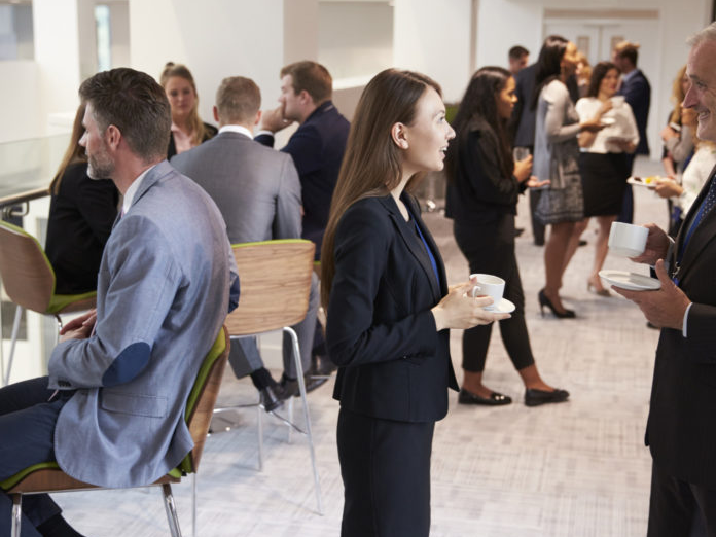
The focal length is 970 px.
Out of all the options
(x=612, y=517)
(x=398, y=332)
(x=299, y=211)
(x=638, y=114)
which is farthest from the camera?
(x=638, y=114)

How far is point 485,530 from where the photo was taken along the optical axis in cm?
328

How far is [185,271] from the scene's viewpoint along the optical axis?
2.20 m

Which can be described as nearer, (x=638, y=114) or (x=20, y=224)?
(x=20, y=224)

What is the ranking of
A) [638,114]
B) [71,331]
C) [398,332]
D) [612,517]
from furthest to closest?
[638,114] > [612,517] > [71,331] > [398,332]

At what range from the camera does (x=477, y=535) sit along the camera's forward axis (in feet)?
10.6

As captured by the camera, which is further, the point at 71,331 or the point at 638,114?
the point at 638,114

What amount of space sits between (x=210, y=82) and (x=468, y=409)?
6.92 feet

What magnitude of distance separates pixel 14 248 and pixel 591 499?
7.49 ft

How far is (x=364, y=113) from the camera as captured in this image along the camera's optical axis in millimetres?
1998

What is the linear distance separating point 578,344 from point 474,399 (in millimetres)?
1266

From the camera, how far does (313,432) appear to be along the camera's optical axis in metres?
4.12

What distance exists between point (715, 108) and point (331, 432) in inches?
100

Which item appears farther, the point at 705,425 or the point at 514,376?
the point at 514,376

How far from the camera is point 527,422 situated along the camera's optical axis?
170 inches

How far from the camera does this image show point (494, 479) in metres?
3.68

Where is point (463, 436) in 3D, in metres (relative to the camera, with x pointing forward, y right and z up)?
(4.11, 0.45, -0.71)

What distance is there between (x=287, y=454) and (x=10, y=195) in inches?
67.4

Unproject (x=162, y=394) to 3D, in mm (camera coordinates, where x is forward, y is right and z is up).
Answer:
(2236, -452, -290)

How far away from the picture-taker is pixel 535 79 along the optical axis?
21.0 ft

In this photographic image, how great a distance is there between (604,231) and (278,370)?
2773mm

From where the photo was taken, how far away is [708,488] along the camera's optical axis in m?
2.03

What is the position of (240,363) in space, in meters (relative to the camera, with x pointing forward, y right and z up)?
(4.18, -0.51, -0.41)
